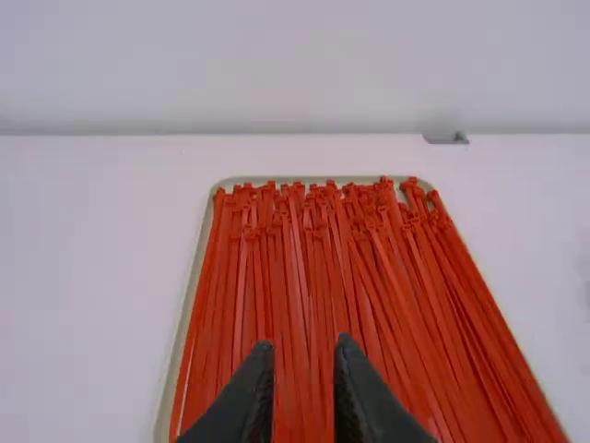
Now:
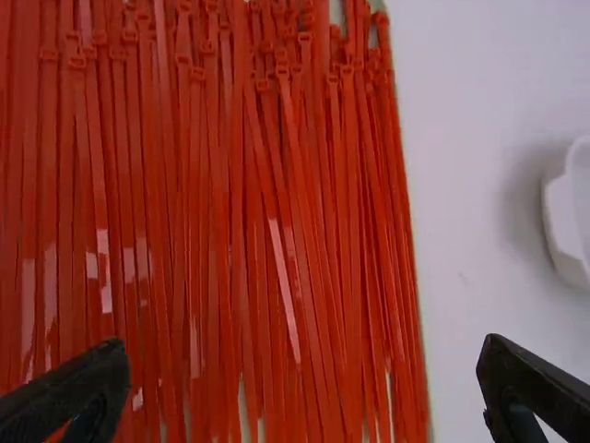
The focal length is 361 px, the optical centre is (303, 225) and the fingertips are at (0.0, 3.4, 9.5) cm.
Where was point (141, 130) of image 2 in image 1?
[284, 269]
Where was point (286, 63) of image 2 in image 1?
[372, 223]
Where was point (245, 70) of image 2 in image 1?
[347, 231]
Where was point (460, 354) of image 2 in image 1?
out of view
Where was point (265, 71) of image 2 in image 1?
[359, 231]
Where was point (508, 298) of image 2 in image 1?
out of view
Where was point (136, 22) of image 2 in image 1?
[281, 216]
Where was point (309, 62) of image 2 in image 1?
[388, 220]
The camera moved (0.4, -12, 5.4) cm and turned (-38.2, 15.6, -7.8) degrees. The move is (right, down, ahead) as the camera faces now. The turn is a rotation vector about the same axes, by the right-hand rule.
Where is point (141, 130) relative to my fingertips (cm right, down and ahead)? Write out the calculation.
In image 1: (284, 269)
Lens distortion: small
With the camera's turn undone = (284, 269) rotated by (38.2, -15.6, 7.8) degrees = (177, -13)
Disparity in y = -13 - 130 = -143 px
Pixels from centre = -13 - 225 = -238 px
Depth = (focal length * move down - pixels from centre * move ahead) / disparity = (361 * (-12) - (-238) * 5.4) / (-143) = (-4332 - (-1285.2)) / (-143) = -3046.8 / (-143) = 21.3 cm
Right of the camera = (x - centre x) * depth / focal length = (141 - 303) * 21.3 / 361 = -9.6 cm
Down from the camera = (y - centre y) * depth / focal length = (130 - 225) * 21.3 / 361 = -5.6 cm
From the fingertips = (right, down, depth) - fingertips = (-9.6, -5.6, 21.3) - (0.0, 3.4, 9.5) = (-9.6, -9.0, 11.8) cm
Is that point where the fingertips would close? no
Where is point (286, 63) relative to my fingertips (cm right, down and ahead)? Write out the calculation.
In image 1: (372, 223)
Lens distortion: small
With the camera's turn undone = (372, 223) rotated by (38.2, -15.6, 7.8) degrees = (293, -55)
Disparity in y = -55 - 63 = -118 px
Pixels from centre = -55 - 225 = -280 px
Depth = (focal length * move down - pixels from centre * move ahead) / disparity = (361 * (-12) - (-280) * 5.4) / (-118) = (-4332 - (-1512)) / (-118) = -2820 / (-118) = 23.9 cm
Right of the camera = (x - centre x) * depth / focal length = (286 - 303) * 23.9 / 361 = -1.1 cm
Down from the camera = (y - centre y) * depth / focal length = (63 - 225) * 23.9 / 361 = -10.7 cm
From the fingertips = (right, down, depth) - fingertips = (-1.1, -10.7, 23.9) - (0.0, 3.4, 9.5) = (-1.1, -14.1, 14.4) cm
Is that point where the fingertips would close? no
